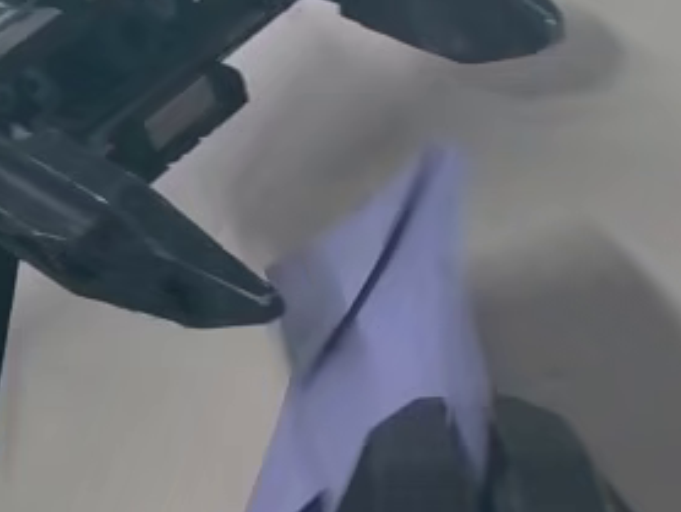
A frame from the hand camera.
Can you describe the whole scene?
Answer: Dark gripper parts come in from the top left and the bottom of the view, around a thin, pale purple sheet-like item with a dark line or fold along it. Behind them is a plain, light beige or grey surface with soft shadows. Parts of the picture are blurry.
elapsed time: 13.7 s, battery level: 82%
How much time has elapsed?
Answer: The elapsed time is 13.7 seconds.
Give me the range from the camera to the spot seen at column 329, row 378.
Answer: Around 16.8 cm
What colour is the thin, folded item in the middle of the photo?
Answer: Light purple
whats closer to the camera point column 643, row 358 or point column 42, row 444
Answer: Point column 643, row 358
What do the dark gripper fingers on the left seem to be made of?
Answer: Hard plastic or metal
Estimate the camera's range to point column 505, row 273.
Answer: Around 16.6 cm
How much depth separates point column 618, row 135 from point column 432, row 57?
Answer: Around 6.1 cm
